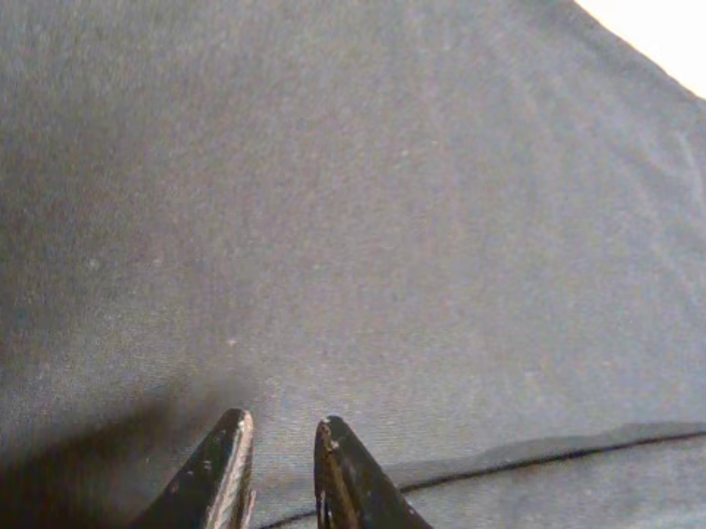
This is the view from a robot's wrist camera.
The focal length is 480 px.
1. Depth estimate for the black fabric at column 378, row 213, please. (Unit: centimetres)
Roughly 15.1 cm.
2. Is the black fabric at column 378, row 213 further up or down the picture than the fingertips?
In the picture, the black fabric at column 378, row 213 appears further up.
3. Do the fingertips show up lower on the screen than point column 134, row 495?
No.
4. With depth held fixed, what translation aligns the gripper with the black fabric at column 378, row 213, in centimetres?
About 3.0 cm to the right and 2.1 cm up.
